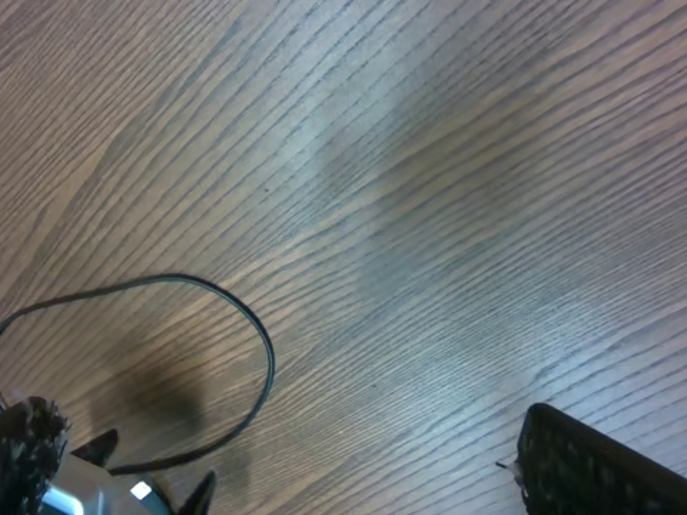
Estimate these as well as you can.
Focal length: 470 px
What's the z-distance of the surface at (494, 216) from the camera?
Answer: Around 28.2 cm.
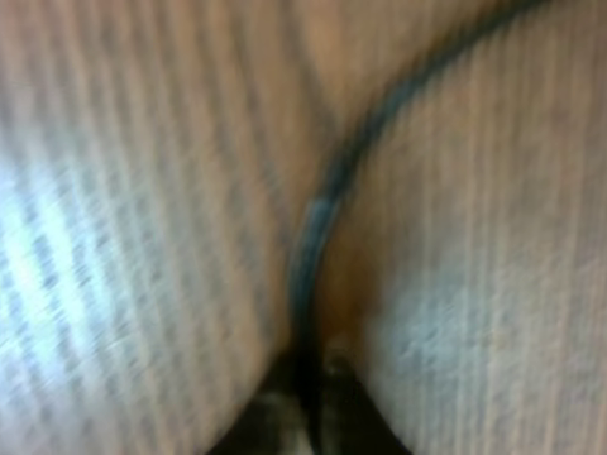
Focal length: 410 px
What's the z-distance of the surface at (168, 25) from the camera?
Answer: Around 8.3 cm.
